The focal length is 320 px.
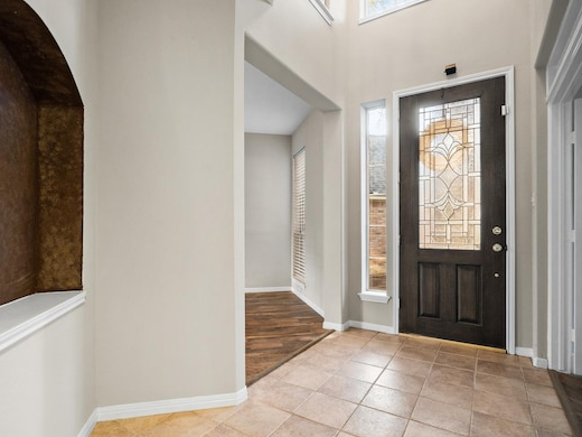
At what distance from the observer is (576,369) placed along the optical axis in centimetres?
237

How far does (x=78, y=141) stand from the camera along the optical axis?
1666 millimetres

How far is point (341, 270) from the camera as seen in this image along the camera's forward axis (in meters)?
3.47

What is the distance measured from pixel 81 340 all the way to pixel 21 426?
1.66ft

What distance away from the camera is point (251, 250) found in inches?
222

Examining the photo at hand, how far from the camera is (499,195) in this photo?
286 cm

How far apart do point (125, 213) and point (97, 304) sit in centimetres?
54

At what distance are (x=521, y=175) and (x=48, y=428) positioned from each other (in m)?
3.54

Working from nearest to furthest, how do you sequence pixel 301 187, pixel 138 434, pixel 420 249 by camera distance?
pixel 138 434
pixel 420 249
pixel 301 187

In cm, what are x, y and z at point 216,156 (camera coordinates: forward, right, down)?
(206, -47, -39)

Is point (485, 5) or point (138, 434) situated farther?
point (485, 5)

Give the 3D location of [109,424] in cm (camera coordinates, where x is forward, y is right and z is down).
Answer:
(182, -104, 117)

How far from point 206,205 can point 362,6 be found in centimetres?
299

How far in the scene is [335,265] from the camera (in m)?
3.51

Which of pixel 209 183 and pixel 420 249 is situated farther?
pixel 420 249

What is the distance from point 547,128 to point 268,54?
2229mm

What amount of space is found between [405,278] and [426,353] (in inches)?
28.5

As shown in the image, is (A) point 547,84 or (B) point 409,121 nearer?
(A) point 547,84

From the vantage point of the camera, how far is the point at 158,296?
193 cm

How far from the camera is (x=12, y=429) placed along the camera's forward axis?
3.77ft

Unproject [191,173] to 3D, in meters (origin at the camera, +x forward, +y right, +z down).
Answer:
(2.00, -0.61, -0.28)

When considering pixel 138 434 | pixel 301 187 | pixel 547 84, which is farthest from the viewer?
pixel 301 187

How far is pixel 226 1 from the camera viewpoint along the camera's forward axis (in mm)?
2069
